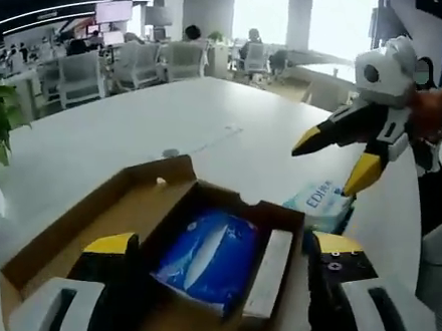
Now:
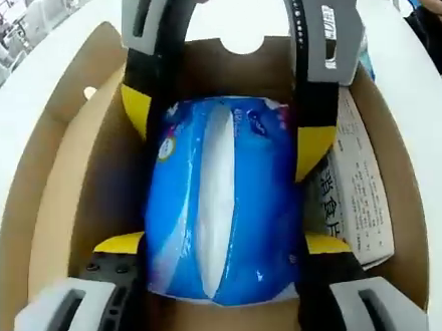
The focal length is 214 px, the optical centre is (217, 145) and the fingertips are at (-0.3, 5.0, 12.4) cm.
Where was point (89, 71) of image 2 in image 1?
[167, 173]
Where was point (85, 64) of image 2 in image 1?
[166, 168]
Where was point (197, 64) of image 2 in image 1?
[225, 200]
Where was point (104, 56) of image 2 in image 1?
[181, 172]
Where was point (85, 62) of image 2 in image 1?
[167, 168]
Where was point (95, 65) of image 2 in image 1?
[172, 173]
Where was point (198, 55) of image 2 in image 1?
[227, 196]
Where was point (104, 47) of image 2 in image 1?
[184, 168]
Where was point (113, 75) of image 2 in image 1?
[180, 185]
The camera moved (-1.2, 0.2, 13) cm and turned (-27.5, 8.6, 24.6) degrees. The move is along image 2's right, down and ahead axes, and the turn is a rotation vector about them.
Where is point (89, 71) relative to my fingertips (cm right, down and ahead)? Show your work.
Same point in image 1: (167, 173)
Lens distortion: too large to triangulate
Depth by eye ≈ 15.5 cm
Right of the camera ≈ -11.2 cm
Down from the camera ≈ -6.5 cm
From the fingertips = (right, down, depth) - fingertips = (-11.2, -6.5, 15.5) - (-0.3, 5.0, 12.4) = (-10.9, -11.5, 3.1) cm
Between the fingers? no
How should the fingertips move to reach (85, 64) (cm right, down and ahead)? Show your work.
Same point in image 1: (166, 168)
Lens distortion: too large to triangulate
Depth by eye ≈ 14.9 cm
Right of the camera ≈ -11.3 cm
Down from the camera ≈ -7.0 cm
From the fingertips = (right, down, depth) - fingertips = (-11.3, -7.0, 14.9) - (-0.3, 5.0, 12.4) = (-11.0, -12.0, 2.5) cm
Between the fingers? no
